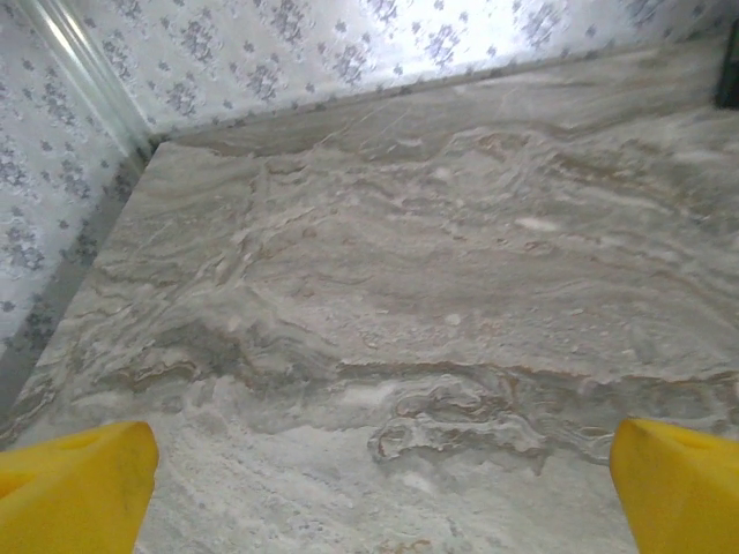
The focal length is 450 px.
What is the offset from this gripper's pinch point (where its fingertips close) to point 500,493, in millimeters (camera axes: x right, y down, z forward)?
(68, 84, 156)

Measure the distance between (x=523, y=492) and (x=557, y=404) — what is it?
0.186 ft

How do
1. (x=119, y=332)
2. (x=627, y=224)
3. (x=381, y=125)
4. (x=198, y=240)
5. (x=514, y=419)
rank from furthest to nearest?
(x=381, y=125) → (x=198, y=240) → (x=119, y=332) → (x=627, y=224) → (x=514, y=419)

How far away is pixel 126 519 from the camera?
85 millimetres

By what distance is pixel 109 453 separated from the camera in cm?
7.9

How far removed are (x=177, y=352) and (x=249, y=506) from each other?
14.5 cm

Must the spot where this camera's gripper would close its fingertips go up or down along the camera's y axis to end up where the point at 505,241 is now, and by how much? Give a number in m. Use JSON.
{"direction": "up", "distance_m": 0.064}

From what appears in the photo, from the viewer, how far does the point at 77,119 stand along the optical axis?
0.549m

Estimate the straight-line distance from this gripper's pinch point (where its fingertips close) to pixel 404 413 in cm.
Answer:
20.5

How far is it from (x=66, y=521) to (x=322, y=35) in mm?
574

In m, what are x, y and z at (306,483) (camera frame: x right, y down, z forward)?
(-0.042, 0.125, 0.274)

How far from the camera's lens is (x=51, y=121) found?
509 mm

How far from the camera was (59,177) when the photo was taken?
1.677ft

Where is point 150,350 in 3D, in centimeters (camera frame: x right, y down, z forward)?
(-18.4, 5.9, 37.0)

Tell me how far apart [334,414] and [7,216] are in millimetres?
396

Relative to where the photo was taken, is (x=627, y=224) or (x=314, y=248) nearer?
(x=627, y=224)

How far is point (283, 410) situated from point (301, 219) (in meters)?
0.195

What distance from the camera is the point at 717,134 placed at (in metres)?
0.397

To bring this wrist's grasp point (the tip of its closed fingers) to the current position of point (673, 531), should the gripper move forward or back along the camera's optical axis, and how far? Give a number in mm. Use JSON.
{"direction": "back", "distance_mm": 18}

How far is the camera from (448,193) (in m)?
0.419

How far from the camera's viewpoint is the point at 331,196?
45.2cm

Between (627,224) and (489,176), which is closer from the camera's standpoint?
(627,224)

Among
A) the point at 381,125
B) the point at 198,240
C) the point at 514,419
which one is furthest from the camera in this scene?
the point at 381,125

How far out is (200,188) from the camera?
0.514 metres

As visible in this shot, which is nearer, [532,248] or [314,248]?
[532,248]

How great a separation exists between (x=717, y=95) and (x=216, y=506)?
55.0 cm

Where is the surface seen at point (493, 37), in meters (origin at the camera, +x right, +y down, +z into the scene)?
(0.141, -0.287, 0.536)
